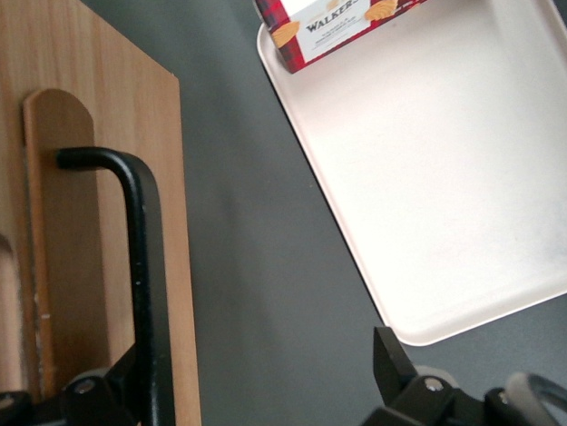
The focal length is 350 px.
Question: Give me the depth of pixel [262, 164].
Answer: 38.9 centimeters

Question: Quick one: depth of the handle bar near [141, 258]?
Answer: 11.7 centimeters

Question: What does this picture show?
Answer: It shows a close view of a wooden panel with a black handle, a whitish tray and part of a Walkers box on a grey surface, with black gripper parts at the bottom.

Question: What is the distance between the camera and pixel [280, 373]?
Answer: 39.8 centimeters

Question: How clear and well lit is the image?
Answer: It is evenly lit and fairly clear, though a bit soft and grainy.

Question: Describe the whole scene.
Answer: A pale wooden panel with a curved black handle fills the left side, next to a plain grey surface. On the right is an empty off-white tray with rounded corners, and a red tartan Walkers box pokes in at the top, over the tray's edge. Black gripper parts show along the bottom edge.

